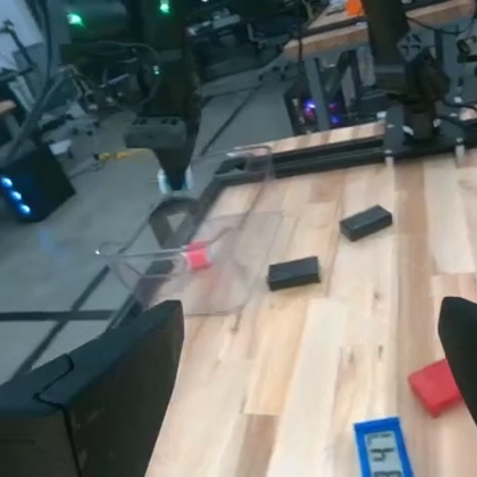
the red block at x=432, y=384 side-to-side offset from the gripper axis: 11.2 cm to the right
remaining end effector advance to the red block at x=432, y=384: 18.5 cm
